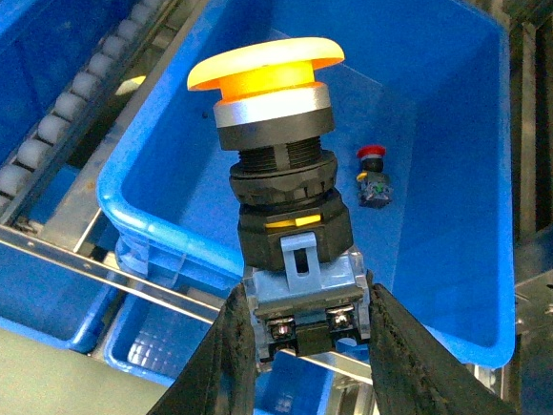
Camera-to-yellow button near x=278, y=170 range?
8.8 cm
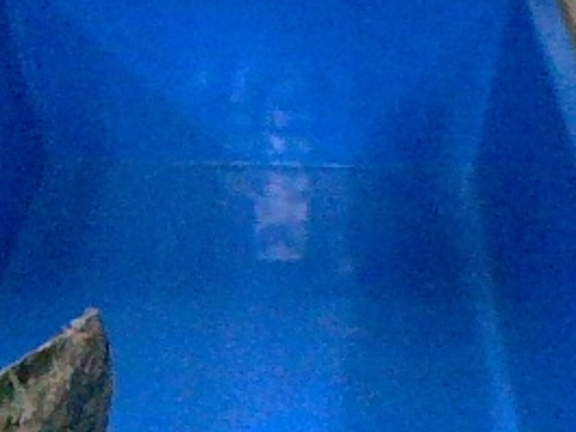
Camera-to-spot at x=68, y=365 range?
9.6 cm
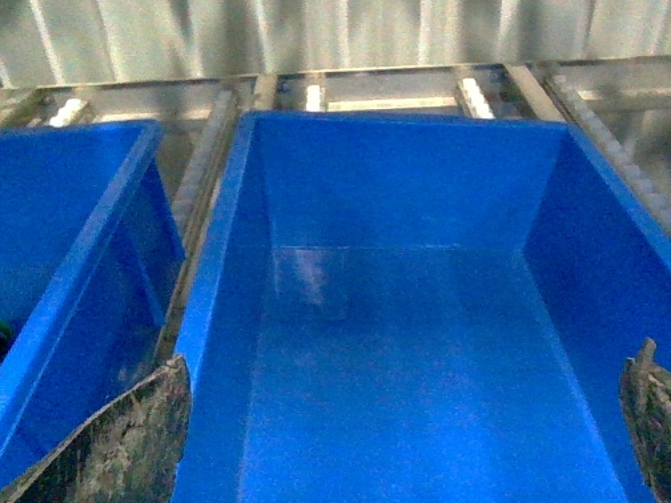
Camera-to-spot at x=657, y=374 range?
8.7 cm
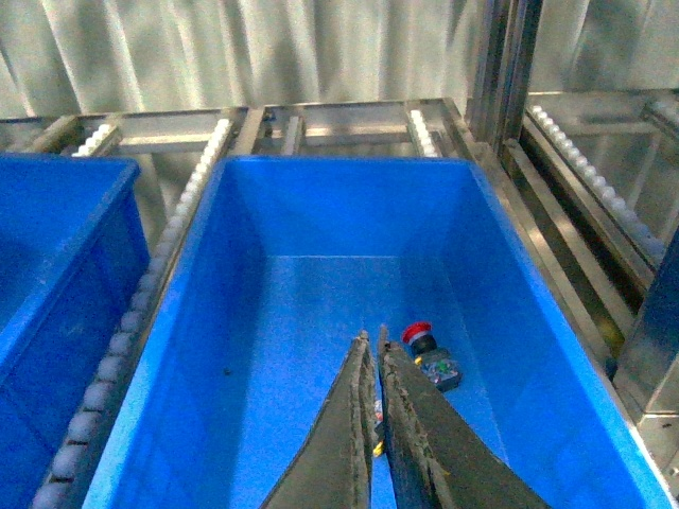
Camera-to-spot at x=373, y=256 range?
68.2 cm
